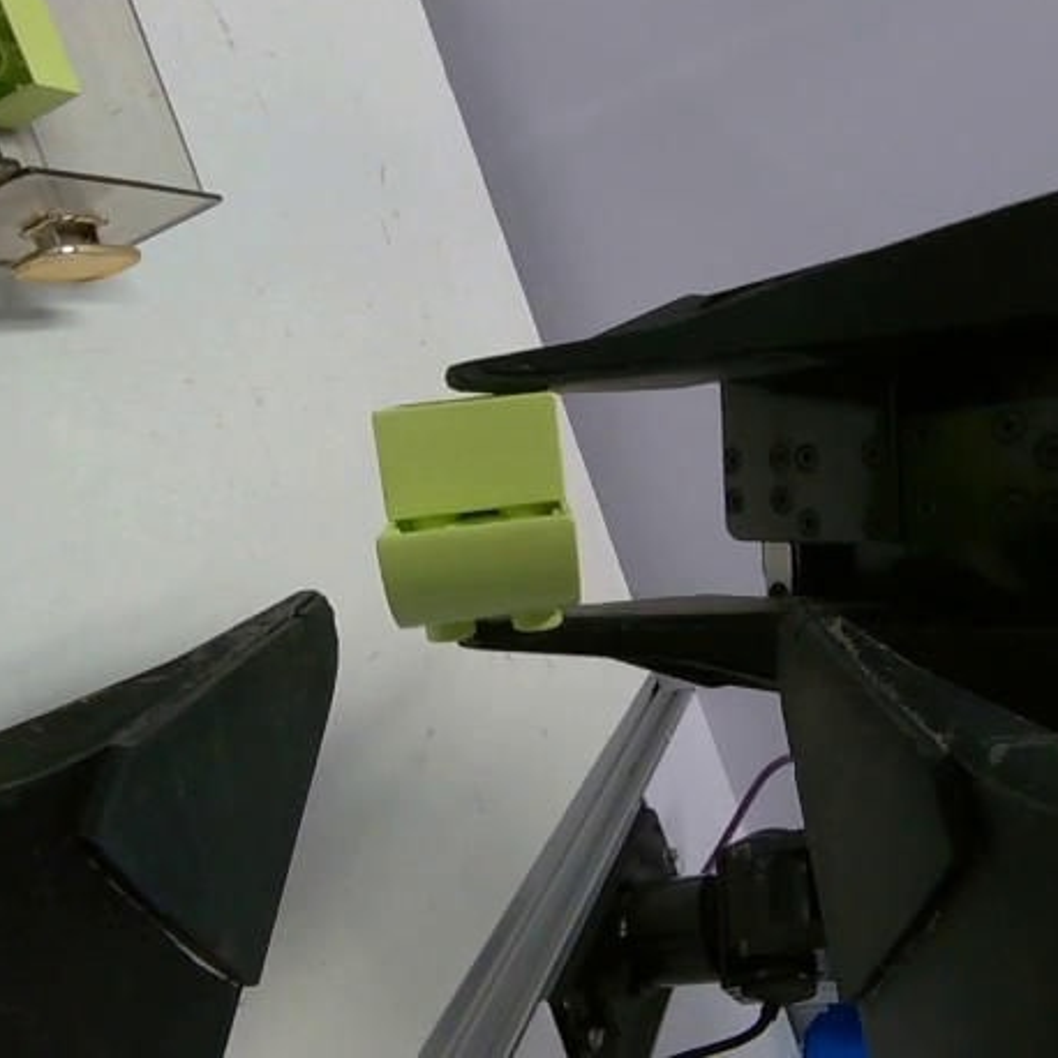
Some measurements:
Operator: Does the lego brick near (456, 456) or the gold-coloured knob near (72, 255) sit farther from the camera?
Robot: It's the gold-coloured knob.
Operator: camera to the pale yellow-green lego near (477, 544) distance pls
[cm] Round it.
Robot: 15 centimeters.
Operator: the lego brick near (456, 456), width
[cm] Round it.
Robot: Roughly 2 centimeters.
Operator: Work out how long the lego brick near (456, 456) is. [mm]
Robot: Somewhere around 31 millimeters.
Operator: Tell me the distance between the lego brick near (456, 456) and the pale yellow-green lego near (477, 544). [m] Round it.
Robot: That's roughly 0.02 meters.
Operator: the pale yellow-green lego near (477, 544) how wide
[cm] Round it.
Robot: Close to 3 centimeters.
